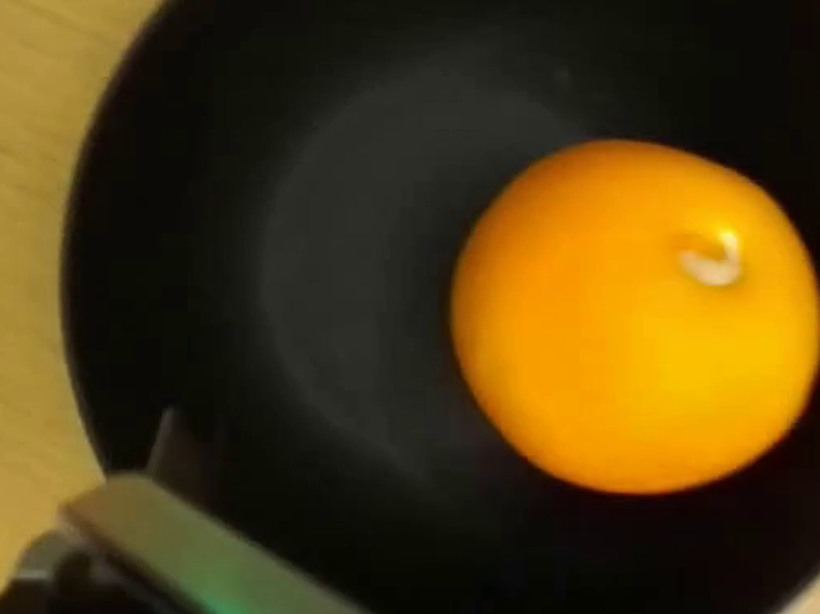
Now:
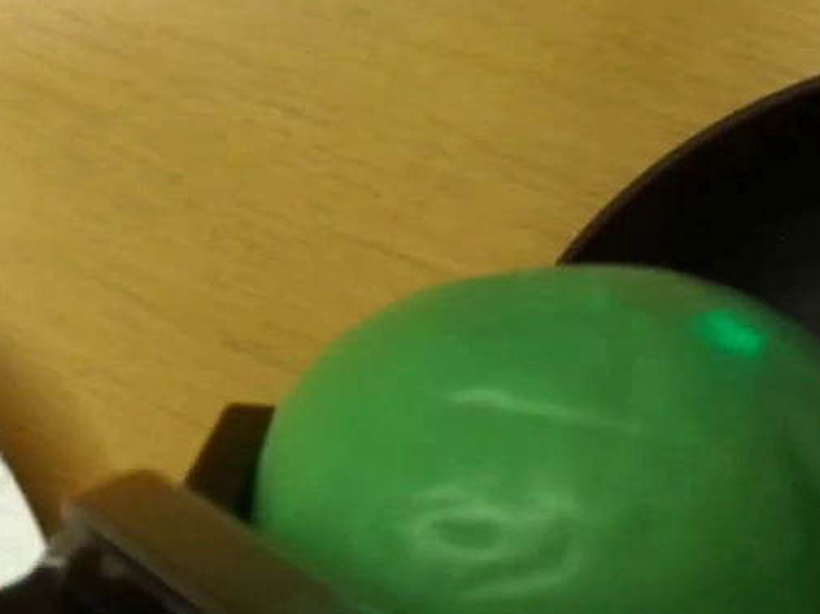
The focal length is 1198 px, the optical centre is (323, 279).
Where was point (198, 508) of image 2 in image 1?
on the gripper
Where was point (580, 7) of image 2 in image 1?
out of view
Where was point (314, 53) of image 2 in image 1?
out of view
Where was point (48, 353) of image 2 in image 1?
out of view
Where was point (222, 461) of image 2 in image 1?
on the gripper
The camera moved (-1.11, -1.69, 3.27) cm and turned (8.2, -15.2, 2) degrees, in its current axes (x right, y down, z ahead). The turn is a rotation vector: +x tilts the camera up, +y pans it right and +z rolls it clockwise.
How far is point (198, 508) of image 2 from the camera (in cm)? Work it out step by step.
Match in image 1: it moves with the camera, so can't triangulate
Estimated depth ≈ 11.0 cm
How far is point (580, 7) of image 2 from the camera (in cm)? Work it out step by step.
Match in image 1: out of view, so can't triangulate
Estimated depth ≈ 27.6 cm
